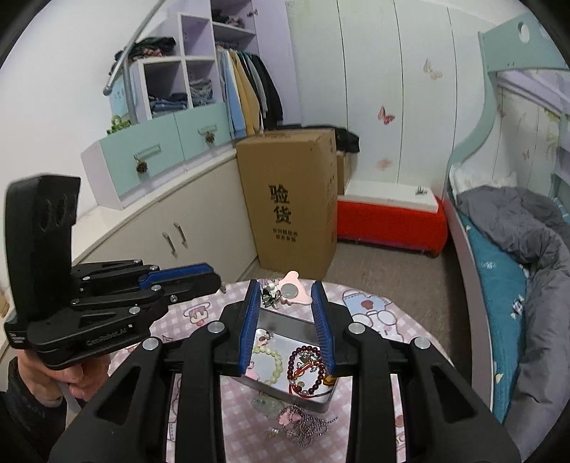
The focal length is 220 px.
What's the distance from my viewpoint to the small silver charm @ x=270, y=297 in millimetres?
126 mm
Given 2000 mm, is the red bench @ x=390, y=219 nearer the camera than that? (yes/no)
yes
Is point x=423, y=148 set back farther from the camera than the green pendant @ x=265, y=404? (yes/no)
yes
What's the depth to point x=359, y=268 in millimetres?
1352 mm
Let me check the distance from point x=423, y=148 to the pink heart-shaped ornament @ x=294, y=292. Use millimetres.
1583 mm
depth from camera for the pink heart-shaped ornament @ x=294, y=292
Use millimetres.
130 mm
